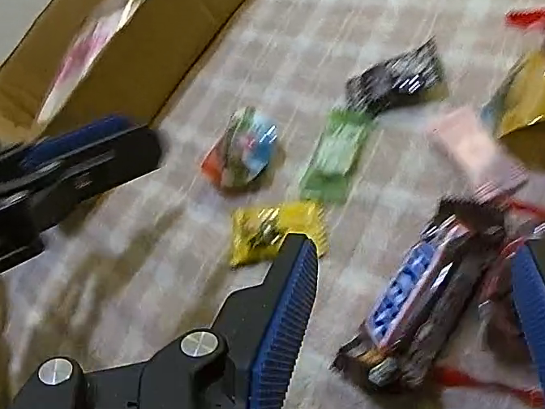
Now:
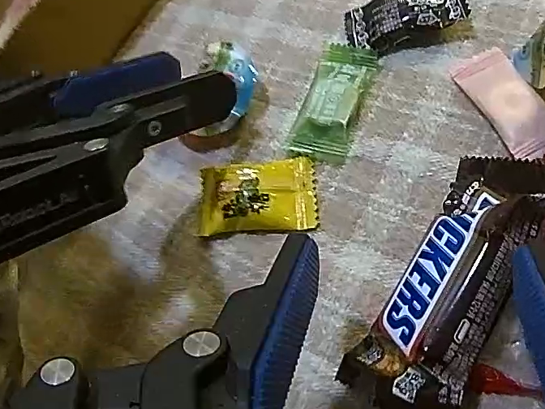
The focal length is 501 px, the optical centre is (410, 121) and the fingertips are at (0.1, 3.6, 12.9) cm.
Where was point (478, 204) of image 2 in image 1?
[449, 234]
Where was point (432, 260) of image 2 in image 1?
[407, 277]
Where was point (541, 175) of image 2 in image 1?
[490, 210]
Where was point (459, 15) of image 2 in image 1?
[434, 82]
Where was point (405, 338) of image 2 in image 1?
[380, 336]
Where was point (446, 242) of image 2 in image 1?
[418, 263]
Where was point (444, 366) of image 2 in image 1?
[409, 357]
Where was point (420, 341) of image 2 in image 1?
[392, 338]
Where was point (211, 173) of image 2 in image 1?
[239, 214]
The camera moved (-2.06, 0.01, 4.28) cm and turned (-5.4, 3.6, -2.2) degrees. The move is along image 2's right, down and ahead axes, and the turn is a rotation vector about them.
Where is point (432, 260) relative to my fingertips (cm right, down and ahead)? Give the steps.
In image 1: (407, 277)
Lens distortion: small
Without the rotation = (407, 277) rotated by (5.4, -3.6, 2.2) degrees = (371, 226)
Disparity in x = 371 - 432 = -61 px
Pixels from centre = 371 - 410 = -39 px
Depth = (focal length * move right - pixels from centre * move ahead) / disparity = (501 * (-2.06) - (-39) * 4.28) / (-61) = (-1032.06 - (-166.92)) / (-61) = -865.14 / (-61) = 14.2 cm
Right of the camera = (x - centre x) * depth / focal length = (432 - 410) * 14.2 / 501 = 0.6 cm
Down from the camera = (y - centre y) * depth / focal length = (260 - 121) * 14.2 / 501 = 3.9 cm
Offset = (right, down, depth) - fingertips = (0.6, 3.9, 14.2) - (0.1, 3.6, 12.9) = (0.5, 0.3, 1.3) cm
Between the fingers? maybe
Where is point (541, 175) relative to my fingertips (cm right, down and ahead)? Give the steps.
In image 1: (490, 210)
Lens distortion: small
Without the rotation = (490, 210) rotated by (5.4, -3.6, 2.2) degrees = (455, 164)
Disparity in x = 455 - 541 = -86 px
Pixels from centre = 455 - 410 = 45 px
Depth = (focal length * move right - pixels from centre * move ahead) / disparity = (501 * (-2.06) - 45 * 4.28) / (-86) = (-1032.06 - 192.6) / (-86) = -1224.66 / (-86) = 14.2 cm
Right of the camera = (x - centre x) * depth / focal length = (541 - 410) * 14.2 / 501 = 3.7 cm
Down from the camera = (y - centre y) * depth / focal length = (175 - 121) * 14.2 / 501 = 1.5 cm
Offset = (right, down, depth) - fingertips = (3.7, 1.5, 14.2) - (0.1, 3.6, 12.9) = (3.6, -2.1, 1.3) cm
Between the fingers? no
